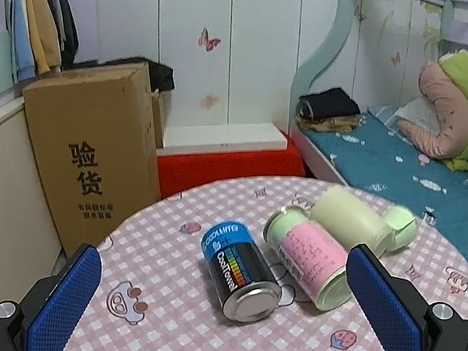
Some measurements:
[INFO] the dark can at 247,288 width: 0.060 metres.
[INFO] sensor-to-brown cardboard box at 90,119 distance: 0.991 metres.
